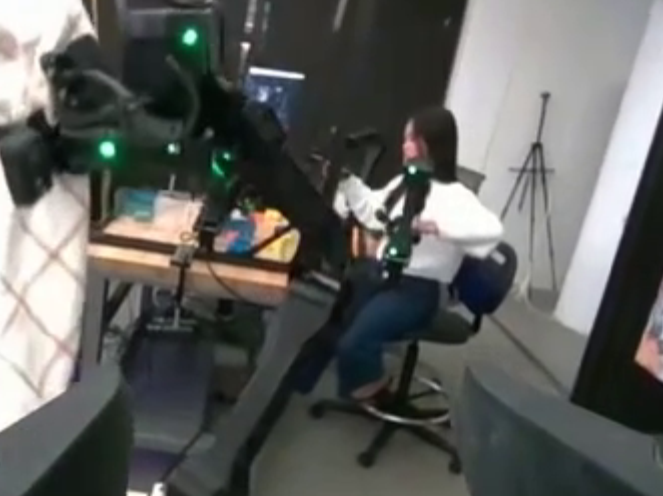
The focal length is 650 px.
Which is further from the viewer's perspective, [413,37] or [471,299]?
[413,37]

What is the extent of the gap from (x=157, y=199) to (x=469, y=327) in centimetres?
133.2

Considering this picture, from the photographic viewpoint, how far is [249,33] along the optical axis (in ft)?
15.127

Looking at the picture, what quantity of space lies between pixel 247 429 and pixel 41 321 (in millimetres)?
295

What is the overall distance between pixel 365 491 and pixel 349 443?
0.322 meters

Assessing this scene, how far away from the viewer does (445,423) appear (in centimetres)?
292.2

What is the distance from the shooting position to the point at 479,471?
3.83 inches

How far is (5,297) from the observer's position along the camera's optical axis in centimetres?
47.3

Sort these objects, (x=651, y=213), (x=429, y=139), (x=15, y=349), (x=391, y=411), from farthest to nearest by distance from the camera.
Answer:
(x=391, y=411)
(x=429, y=139)
(x=651, y=213)
(x=15, y=349)

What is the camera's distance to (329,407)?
9.499 ft

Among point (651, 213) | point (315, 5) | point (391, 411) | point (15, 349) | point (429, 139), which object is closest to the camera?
point (15, 349)

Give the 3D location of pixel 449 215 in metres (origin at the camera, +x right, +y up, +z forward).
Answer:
(0.409, 0.115, 2.418)

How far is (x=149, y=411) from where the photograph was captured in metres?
2.117

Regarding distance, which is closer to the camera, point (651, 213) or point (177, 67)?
point (177, 67)

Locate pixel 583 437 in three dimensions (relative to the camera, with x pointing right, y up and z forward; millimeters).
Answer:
(29, -22, 80)

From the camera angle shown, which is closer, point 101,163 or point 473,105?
point 101,163

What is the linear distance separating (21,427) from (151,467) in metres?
1.990

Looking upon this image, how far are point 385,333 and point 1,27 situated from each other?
214.2cm

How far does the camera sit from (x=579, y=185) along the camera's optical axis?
16.266 ft

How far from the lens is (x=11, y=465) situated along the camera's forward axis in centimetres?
6.4

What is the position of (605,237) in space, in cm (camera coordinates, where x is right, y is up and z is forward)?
(176.1, 6.3, 454.5)

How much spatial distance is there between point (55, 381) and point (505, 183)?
4828 mm

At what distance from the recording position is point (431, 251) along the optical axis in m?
2.466
